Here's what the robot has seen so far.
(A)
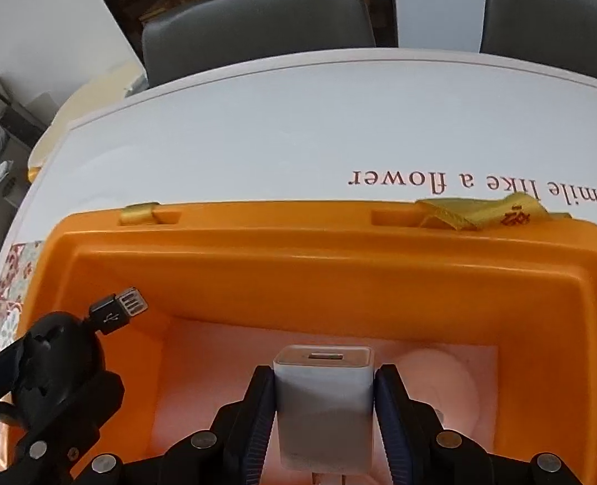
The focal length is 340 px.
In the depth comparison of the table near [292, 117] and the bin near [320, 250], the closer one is the bin.
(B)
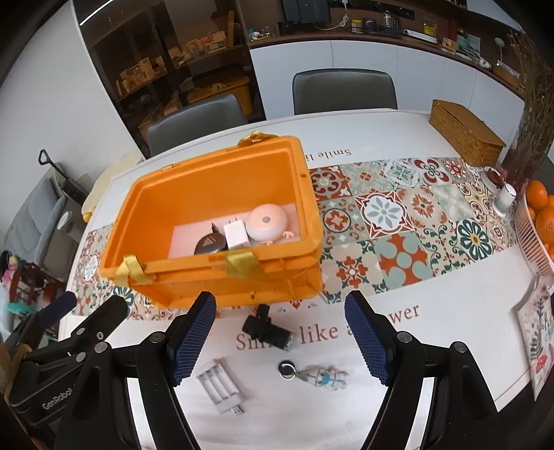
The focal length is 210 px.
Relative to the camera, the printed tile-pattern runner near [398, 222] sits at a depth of 34.3 cm.
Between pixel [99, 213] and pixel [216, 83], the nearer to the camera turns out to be pixel [99, 213].
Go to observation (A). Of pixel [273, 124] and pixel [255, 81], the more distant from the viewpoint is pixel [255, 81].
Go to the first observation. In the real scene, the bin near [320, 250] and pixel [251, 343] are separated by 14.1 cm, point to point.
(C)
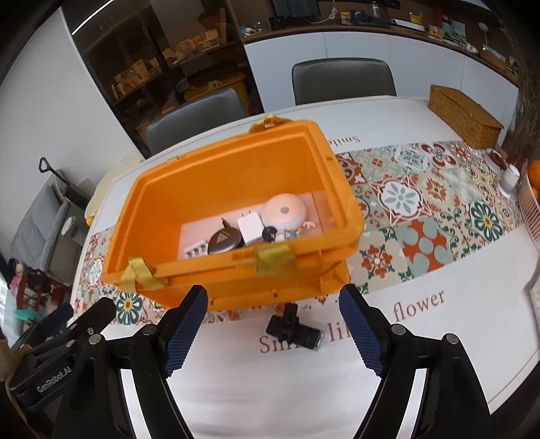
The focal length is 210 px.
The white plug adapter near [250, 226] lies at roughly 31.5 cm from the camera.
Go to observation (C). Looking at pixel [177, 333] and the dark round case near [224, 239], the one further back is the dark round case near [224, 239].
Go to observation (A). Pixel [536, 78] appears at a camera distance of 34.7 cm.
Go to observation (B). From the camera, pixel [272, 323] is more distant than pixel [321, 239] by 8.7 cm.
